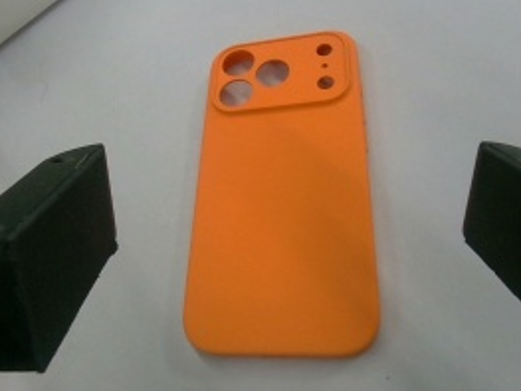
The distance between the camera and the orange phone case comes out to 16.0 cm.
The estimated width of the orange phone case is 7.3 cm.
